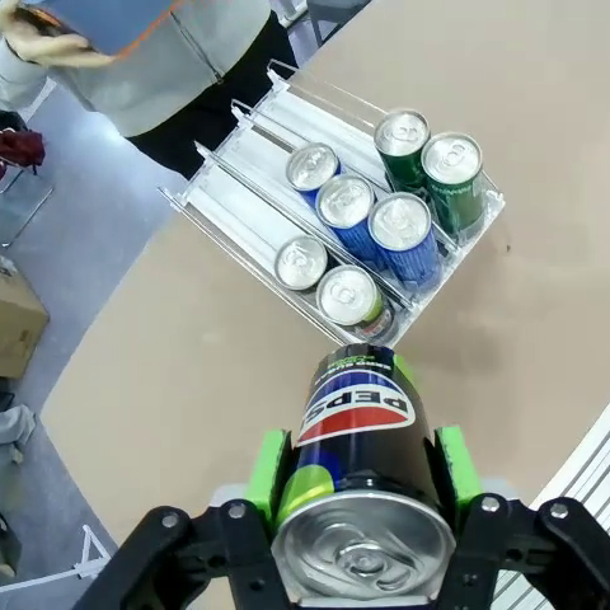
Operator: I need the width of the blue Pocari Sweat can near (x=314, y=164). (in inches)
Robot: Around 1.9 in.
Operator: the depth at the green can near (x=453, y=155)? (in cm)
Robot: Around 37.3 cm.
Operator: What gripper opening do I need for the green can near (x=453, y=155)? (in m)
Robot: Around 0.044 m.
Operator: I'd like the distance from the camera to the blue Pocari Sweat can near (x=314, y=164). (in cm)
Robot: Around 40.5 cm.
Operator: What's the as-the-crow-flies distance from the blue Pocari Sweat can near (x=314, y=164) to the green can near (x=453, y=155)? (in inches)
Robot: Around 5.0 in.
